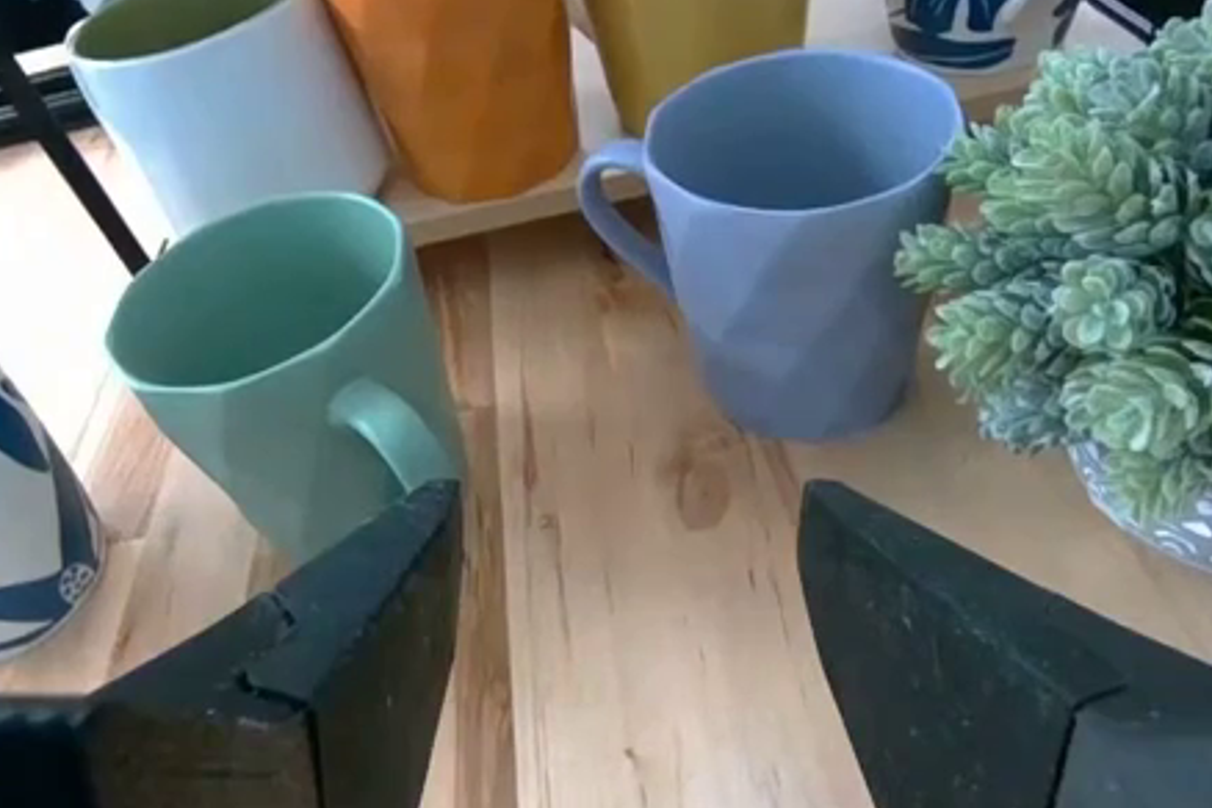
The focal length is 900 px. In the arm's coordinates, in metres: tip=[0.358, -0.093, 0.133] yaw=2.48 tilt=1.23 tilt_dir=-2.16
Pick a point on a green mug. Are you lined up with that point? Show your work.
Green mug: pixel (269, 333)
Going straight down, the gripper lands: below the image
Offset right in the image ≈ -0.126 m
Offset up in the image ≈ 0.162 m
Image right, in the arm's axes = (cos(yaw), sin(yaw)) = (cos(2.48), sin(2.48)) = (-0.789, 0.614)
Image up, in the arm's axes = (-sin(yaw), cos(yaw)) = (-0.614, -0.789)
Move = offset right × image right + offset up × image up = -0.126 × (-0.789, 0.614) + 0.162 × (-0.614, -0.789) = (0.000, -0.205) m
Target = tip + move = (0.358, -0.093) + (0.000, -0.205) = (0.358, -0.298) m
Length of the move = √(0.000² + (-0.205)²) = 0.205 m
Lined up (within 0.02 m)? 0.205 ≥ 0.02, so no
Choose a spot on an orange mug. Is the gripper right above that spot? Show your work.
Orange mug: pixel (455, 56)
Going straight down, the gripper lands: below the image
Offset right in the image ≈ -0.055 m
Offset up in the image ≈ 0.235 m
Image right, in the arm's axes = (cos(yaw), sin(yaw)) = (cos(2.48), sin(2.48)) = (-0.789, 0.614)
Image up, in the arm's axes = (-sin(yaw), cos(yaw)) = (-0.614, -0.789)
Move = offset right × image right + offset up × image up = -0.055 × (-0.789, 0.614) + 0.235 × (-0.614, -0.789) = (-0.101, -0.219) m
Target = tip + move = (0.358, -0.093) + (-0.101, -0.219) = (0.257, -0.312) m
Length of the move = √((-0.101)² + (-0.219)²) = 0.241 m
Lined up (within 0.02 m)? 0.241 ≥ 0.02, so no
